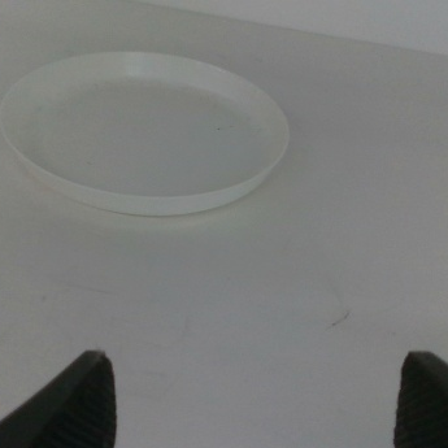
Seen from the wrist camera, the white bowl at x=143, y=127 is offset from the fingertips by 0.068 meters to the left.
Only counting the approach direction, the white bowl is forward of the fingertip plane by 0.308 meters.
